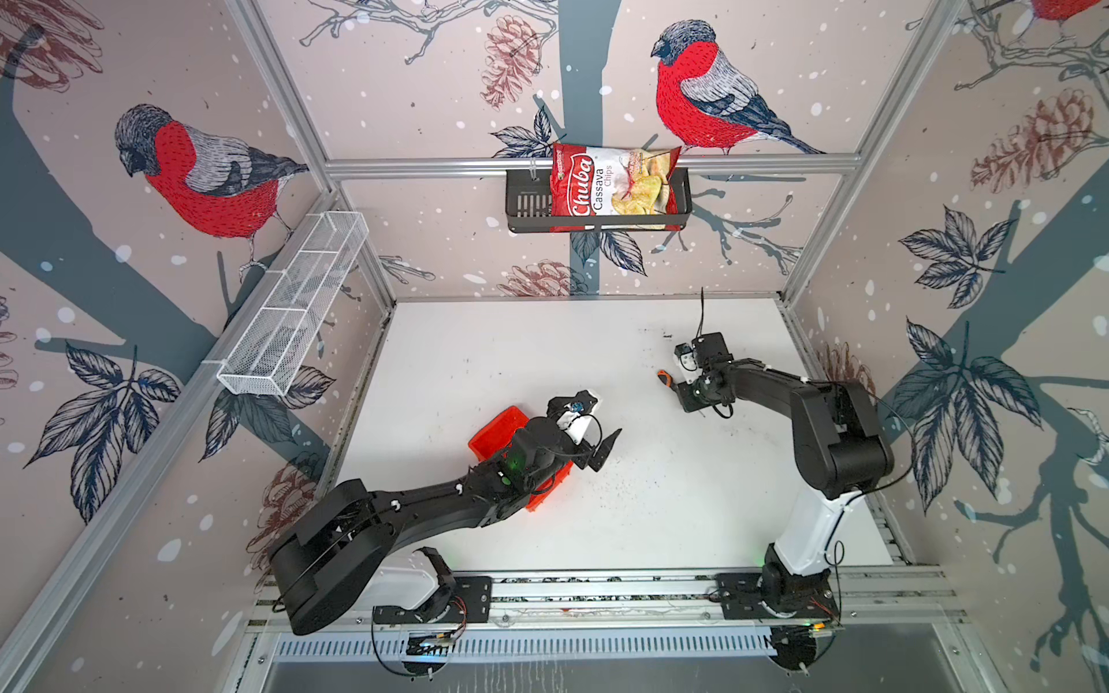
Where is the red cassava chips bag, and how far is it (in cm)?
(587, 181), 89.2 cm
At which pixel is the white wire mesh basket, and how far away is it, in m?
(264, 361), 0.707 m
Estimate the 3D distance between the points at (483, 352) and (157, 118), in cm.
72.5
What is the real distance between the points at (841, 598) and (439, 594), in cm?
69.4
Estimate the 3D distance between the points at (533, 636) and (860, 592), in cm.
59.8
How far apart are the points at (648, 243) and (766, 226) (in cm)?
30.6
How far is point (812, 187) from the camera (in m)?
0.99
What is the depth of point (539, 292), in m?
1.27
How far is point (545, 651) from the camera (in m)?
0.70
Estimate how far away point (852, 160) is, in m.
0.94
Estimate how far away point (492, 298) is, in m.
1.27
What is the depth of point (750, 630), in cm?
72.3
